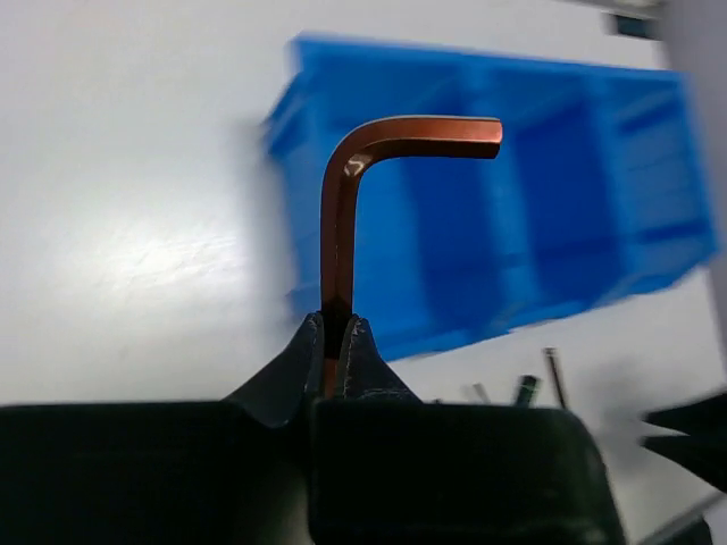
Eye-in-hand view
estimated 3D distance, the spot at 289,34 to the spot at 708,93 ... 65 cm
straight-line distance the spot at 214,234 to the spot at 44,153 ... 13 cm
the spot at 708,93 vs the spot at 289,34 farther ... The spot at 708,93
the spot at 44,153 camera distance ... 32 cm
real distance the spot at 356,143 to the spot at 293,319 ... 28 cm
